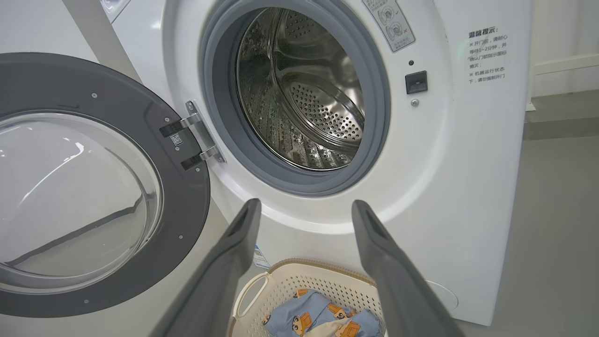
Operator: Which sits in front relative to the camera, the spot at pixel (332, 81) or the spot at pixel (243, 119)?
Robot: the spot at pixel (243, 119)
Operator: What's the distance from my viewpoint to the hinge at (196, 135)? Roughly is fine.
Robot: approx. 463mm
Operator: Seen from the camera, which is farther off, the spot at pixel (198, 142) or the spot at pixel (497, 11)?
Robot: the spot at pixel (198, 142)
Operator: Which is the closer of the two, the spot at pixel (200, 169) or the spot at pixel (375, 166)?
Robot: the spot at pixel (375, 166)
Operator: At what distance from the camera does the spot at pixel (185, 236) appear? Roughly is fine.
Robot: approx. 479mm
